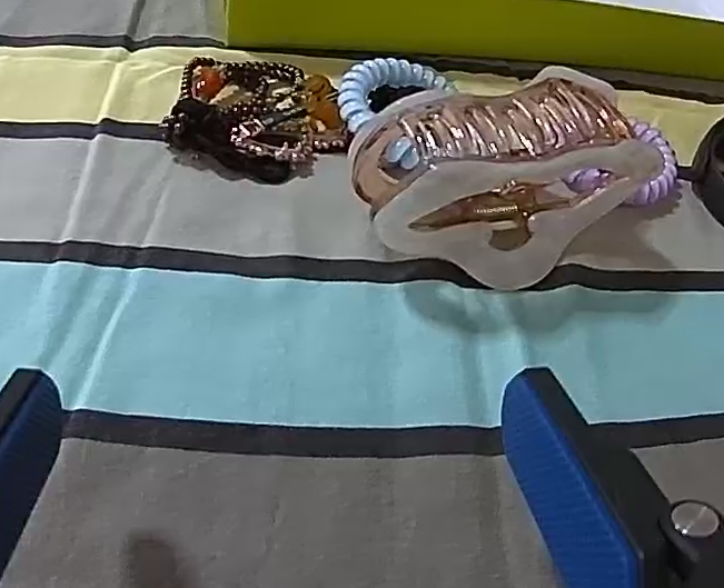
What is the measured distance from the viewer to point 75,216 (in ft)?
0.604

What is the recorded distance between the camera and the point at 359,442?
0.159 m

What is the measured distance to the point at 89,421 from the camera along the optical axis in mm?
149

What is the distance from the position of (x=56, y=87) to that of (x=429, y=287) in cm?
14.6

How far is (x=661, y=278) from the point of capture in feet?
0.676

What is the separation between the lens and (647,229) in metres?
0.218

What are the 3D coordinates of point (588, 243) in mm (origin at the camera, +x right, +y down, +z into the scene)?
(72, -14, 210)

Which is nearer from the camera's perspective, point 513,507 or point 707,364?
point 513,507

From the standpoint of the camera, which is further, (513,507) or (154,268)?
(154,268)

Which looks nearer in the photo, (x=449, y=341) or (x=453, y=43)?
(x=449, y=341)

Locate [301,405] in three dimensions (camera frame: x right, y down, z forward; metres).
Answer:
(-0.014, 0.027, 0.162)

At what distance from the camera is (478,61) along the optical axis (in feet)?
0.859

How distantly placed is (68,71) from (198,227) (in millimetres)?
91

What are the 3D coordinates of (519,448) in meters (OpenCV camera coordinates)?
(0.028, 0.027, 0.116)

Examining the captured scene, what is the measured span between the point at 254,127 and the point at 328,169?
27mm

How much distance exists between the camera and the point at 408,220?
168 millimetres

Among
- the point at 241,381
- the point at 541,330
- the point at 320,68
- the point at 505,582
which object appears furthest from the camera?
the point at 320,68

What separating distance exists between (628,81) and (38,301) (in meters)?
0.247

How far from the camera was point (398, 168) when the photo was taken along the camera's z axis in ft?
0.548

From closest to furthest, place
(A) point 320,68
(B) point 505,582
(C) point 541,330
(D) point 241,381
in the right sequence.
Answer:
(B) point 505,582 < (D) point 241,381 < (C) point 541,330 < (A) point 320,68

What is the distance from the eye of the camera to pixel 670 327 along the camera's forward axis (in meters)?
0.194

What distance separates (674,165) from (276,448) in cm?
17.3

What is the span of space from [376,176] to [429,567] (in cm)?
9.7
